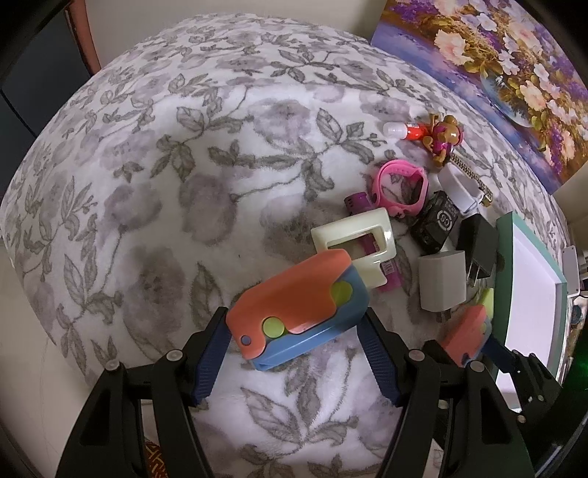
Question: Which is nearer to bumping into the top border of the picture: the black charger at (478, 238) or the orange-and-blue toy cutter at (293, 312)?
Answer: The black charger

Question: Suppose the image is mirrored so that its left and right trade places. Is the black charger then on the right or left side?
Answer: Left

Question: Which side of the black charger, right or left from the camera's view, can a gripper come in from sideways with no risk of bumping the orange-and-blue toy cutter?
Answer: Right

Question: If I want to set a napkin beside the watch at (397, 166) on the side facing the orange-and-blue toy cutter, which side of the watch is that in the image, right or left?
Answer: Left

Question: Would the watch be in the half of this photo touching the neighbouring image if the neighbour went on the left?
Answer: No

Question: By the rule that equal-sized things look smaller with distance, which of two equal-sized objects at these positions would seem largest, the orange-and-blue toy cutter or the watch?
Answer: The orange-and-blue toy cutter

